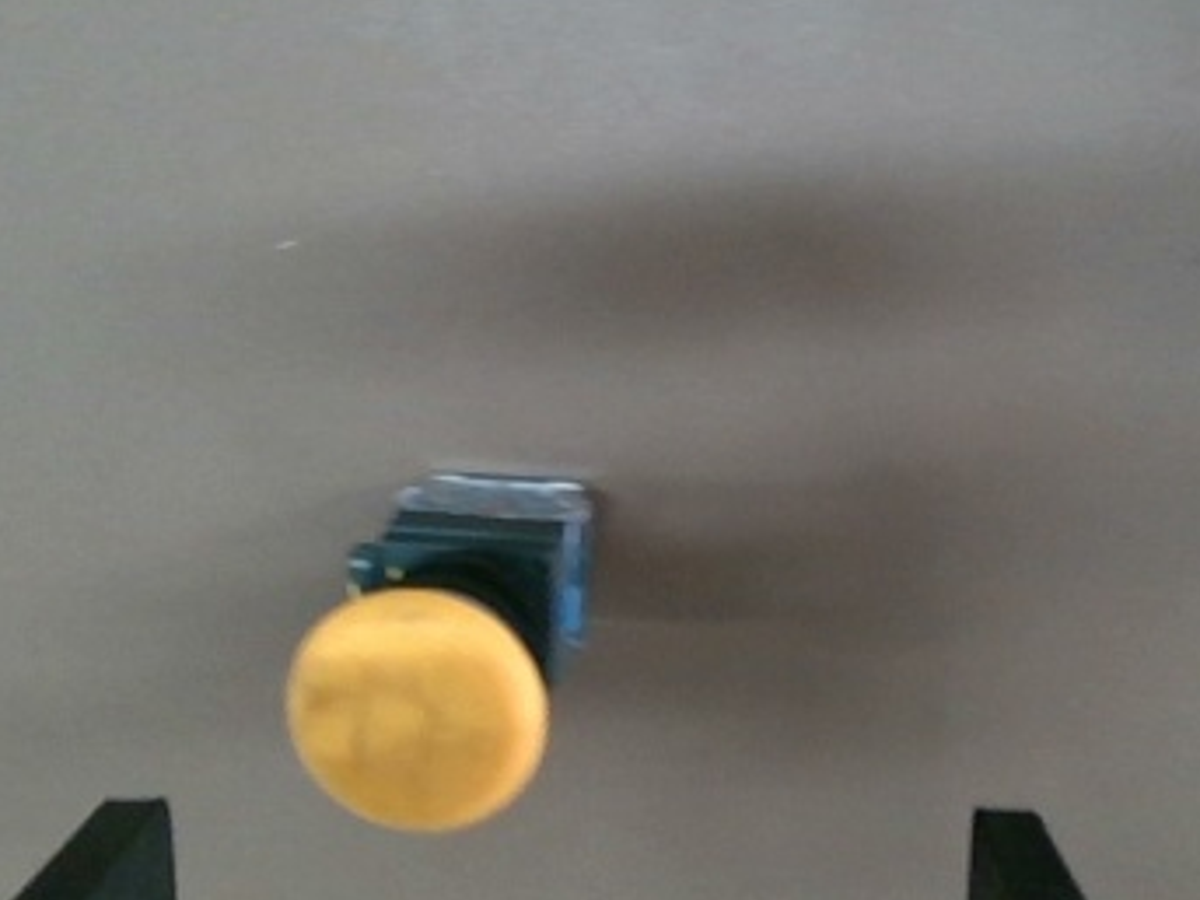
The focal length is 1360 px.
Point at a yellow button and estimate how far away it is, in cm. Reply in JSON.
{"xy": [411, 695], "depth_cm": 19.9}
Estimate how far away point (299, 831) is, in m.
0.292
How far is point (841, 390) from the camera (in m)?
0.269
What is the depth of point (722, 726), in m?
0.283
